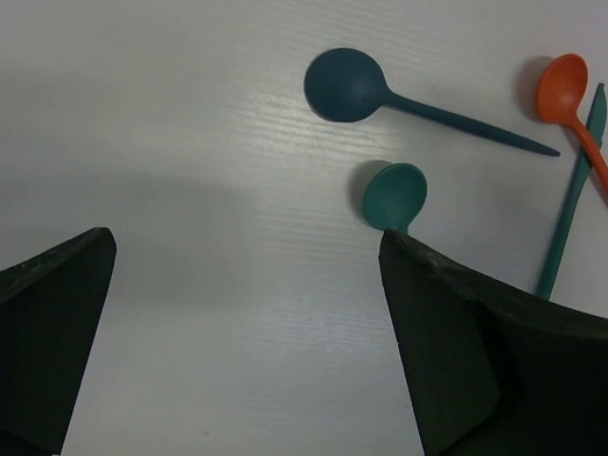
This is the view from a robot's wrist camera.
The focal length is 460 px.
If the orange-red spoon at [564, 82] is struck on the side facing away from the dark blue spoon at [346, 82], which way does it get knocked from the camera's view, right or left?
left

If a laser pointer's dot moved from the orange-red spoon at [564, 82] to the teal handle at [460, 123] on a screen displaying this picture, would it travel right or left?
left

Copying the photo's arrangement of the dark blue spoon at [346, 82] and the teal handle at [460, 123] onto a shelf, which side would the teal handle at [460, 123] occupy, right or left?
right

